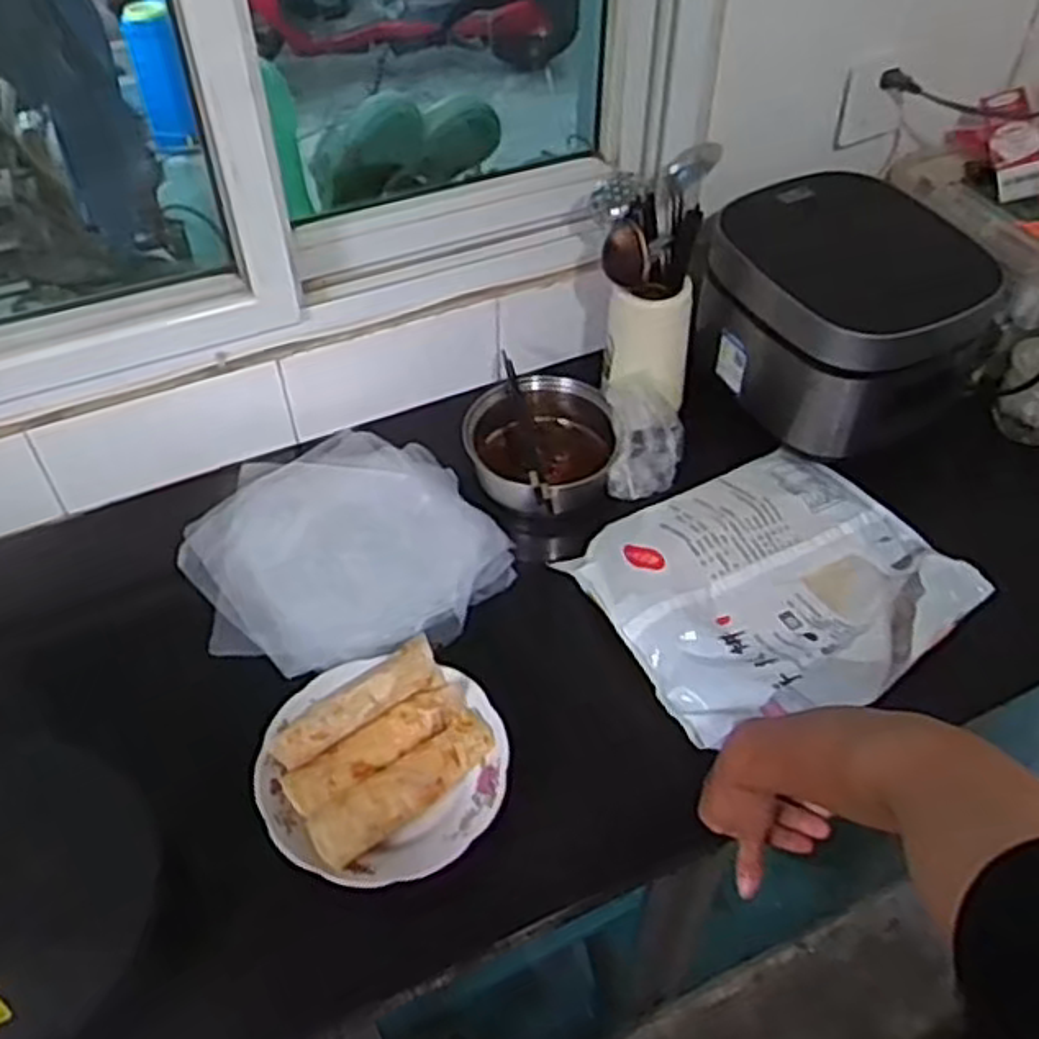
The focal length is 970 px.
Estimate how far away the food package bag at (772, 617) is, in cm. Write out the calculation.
Endpoints: (665, 710), (909, 524)
True size ≈ 29.2 cm
Size in the image = sqrt((909 - 665)^2 + (710 - 524)^2) = 307 px
Depth = focal length * true size / size in the image = 970 * 29.2 / 307 = 92.3 cm
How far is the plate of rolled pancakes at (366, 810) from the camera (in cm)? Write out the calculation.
Endpoints: (255, 763), (509, 765)
True size ≈ 21.0 cm
Size in the image = sqrt((509 - 255)^2 + (765 - 763)^2) = 254 px
Depth = focal length * true size / size in the image = 970 * 21.0 / 254 = 80.2 cm
